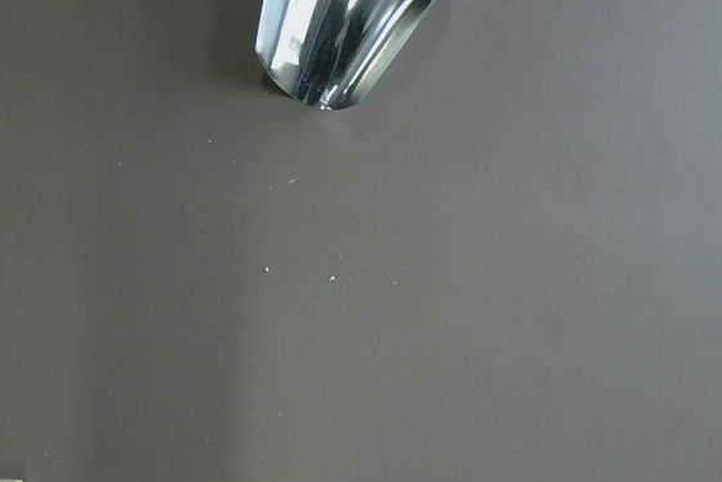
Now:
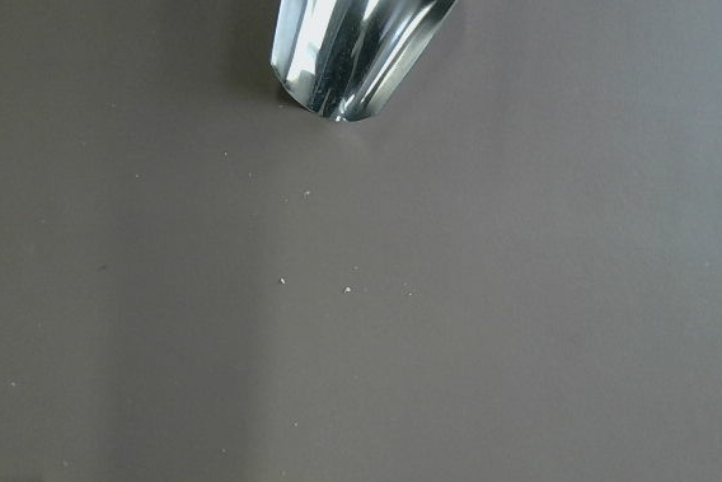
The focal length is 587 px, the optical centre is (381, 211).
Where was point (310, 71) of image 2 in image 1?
[294, 63]
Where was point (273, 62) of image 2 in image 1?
[258, 50]
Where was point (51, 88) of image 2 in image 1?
[32, 74]
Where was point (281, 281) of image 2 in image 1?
[265, 270]
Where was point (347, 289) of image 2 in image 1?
[332, 277]
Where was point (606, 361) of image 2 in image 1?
[588, 349]
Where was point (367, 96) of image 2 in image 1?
[352, 84]
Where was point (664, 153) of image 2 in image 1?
[645, 143]
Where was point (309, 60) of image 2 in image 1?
[292, 53]
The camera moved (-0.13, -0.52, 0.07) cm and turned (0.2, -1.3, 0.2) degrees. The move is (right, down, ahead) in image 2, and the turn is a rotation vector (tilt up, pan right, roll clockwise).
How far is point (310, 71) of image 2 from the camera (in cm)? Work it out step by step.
Same point in image 1: (294, 63)
Lens distortion: small
Without the rotation = (294, 63) rotated by (-0.2, 1.3, -0.2) degrees = (307, 66)
Parallax in y = 66 - 71 = -5 px, too small to triangulate
Depth ≈ 33.3 cm
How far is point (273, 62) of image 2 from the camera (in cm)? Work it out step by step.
Same point in image 1: (258, 50)
Lens distortion: small
Without the rotation = (258, 50) rotated by (-0.2, 1.3, -0.2) degrees = (271, 53)
Parallax in y = 53 - 62 = -9 px, too small to triangulate
Depth ≈ 32.8 cm
